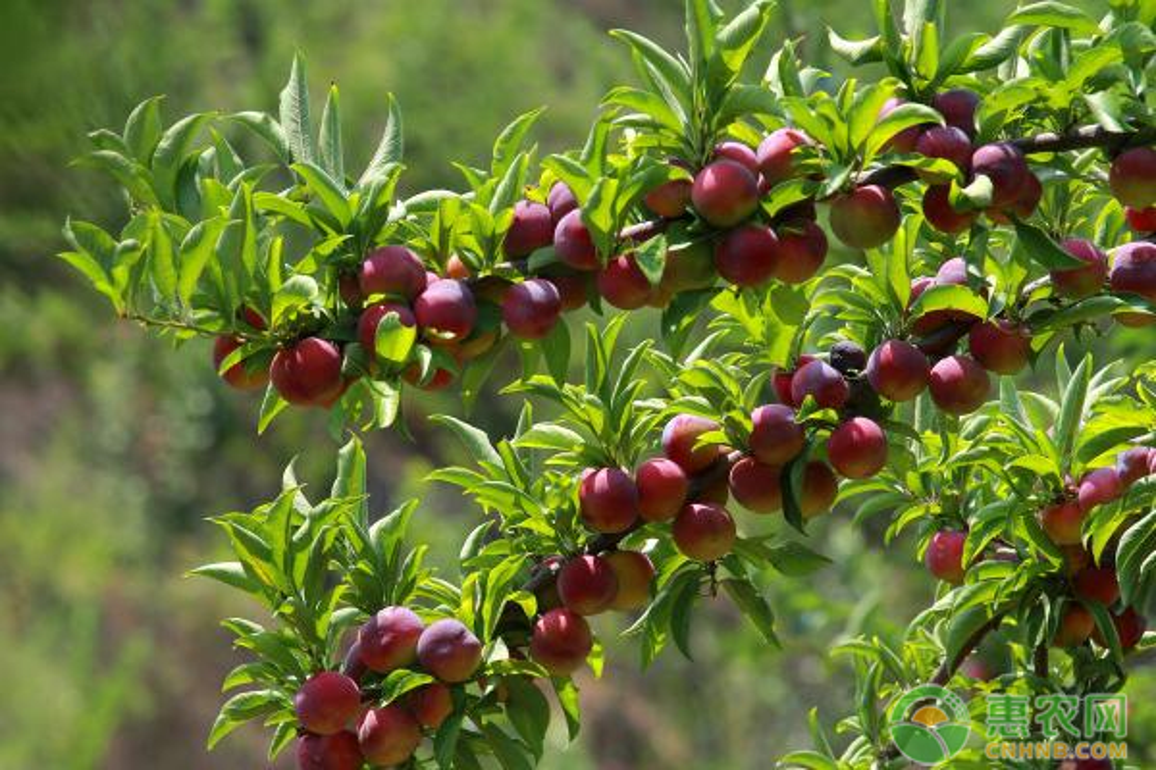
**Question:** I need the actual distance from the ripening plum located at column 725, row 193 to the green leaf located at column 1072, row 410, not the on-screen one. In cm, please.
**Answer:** Estimated: 31.0 cm.

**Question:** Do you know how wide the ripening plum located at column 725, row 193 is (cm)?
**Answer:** That'd be about 3.9 cm.

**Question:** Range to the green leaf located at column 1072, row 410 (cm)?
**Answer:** 143.3 cm, roughly.

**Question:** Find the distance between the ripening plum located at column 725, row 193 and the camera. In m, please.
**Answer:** 1.275 m or so.

